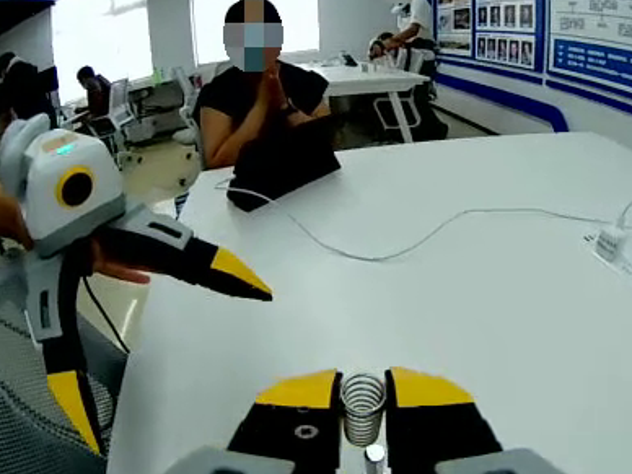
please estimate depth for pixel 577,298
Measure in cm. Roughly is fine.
29 cm

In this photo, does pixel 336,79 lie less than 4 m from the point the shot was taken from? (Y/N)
Y

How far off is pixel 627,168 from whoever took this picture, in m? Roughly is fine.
0.56 m

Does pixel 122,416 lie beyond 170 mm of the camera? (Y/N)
Y

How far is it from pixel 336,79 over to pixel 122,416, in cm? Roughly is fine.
220 cm

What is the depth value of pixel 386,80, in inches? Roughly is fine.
77 in

